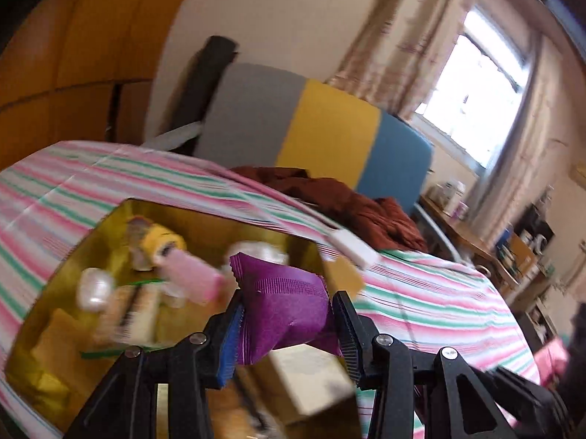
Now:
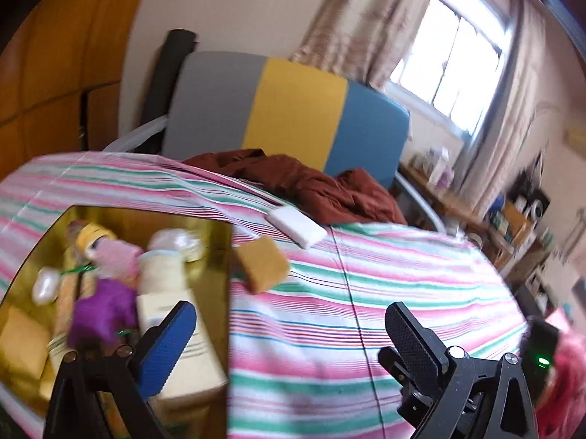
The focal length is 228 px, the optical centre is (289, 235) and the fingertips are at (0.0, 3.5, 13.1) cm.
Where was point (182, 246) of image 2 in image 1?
[270, 260]
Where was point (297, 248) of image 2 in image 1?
[358, 270]
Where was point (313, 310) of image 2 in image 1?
[382, 325]
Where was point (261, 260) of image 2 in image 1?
[344, 279]
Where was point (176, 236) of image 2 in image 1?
[261, 250]
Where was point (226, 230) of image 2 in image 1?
[306, 248]
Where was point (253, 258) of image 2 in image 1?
[339, 276]
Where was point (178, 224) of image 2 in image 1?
[255, 236]
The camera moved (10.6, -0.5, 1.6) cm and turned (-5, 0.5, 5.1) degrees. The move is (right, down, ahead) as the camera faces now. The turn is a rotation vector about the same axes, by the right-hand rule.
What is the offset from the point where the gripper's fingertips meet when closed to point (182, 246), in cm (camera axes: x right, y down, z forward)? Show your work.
Match in image 1: (270, 260)
Lens distortion: too large to triangulate
Depth by eye ≈ 25.9 cm
Right of the camera ≈ -13.2 cm
Down from the camera ≈ 1.4 cm
Offset = (right, down, depth) - fingertips = (-13.2, 1.4, 25.9) - (0.0, 3.5, 13.1) = (-13.2, -2.1, 12.8) cm
Between the fingers? no
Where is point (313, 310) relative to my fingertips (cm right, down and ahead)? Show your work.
Match in image 1: (382, 325)
Lens distortion: too large to triangulate
Depth by eye ≈ 28.0 cm
Right of the camera ≈ 3.1 cm
Down from the camera ≈ 9.6 cm
Offset = (right, down, depth) - fingertips = (3.1, 9.6, 28.0) - (0.0, 3.5, 13.1) = (3.1, 6.1, 14.9) cm
Between the fingers? no
